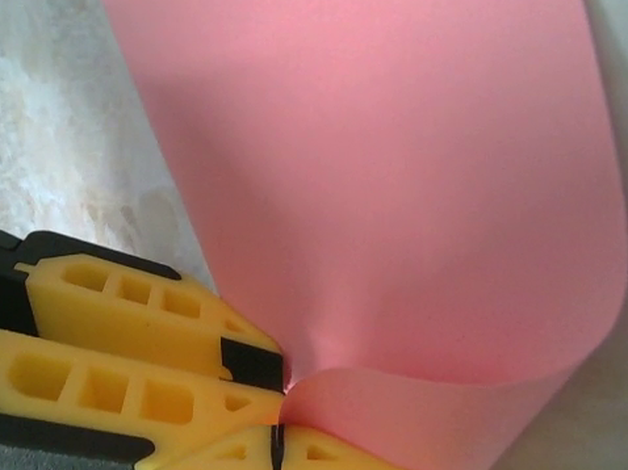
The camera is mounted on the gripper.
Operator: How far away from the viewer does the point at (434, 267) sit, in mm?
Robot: The point at (434, 267) sits about 86 millimeters away.
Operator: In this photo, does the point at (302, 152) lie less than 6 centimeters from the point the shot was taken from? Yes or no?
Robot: No.
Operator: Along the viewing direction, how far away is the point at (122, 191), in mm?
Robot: Somewhere near 176 millimeters.
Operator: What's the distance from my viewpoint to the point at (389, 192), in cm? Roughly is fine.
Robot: Close to 9 centimeters.
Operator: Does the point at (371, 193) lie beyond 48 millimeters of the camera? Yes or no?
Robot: Yes.
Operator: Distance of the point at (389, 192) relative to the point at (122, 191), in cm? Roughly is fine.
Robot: It comes to 12 centimeters.
